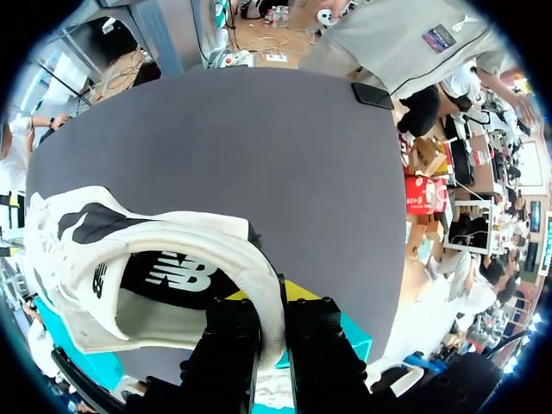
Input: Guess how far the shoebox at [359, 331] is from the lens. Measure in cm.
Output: 30.5 centimetres
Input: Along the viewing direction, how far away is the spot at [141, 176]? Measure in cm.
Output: 33.0 centimetres
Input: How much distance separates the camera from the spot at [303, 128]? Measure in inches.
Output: 15.2 inches
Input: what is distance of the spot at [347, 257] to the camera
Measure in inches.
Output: 16.0 inches
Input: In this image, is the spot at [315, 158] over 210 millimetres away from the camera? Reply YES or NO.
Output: YES
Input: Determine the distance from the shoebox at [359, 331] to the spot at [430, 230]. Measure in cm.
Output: 142.0 centimetres
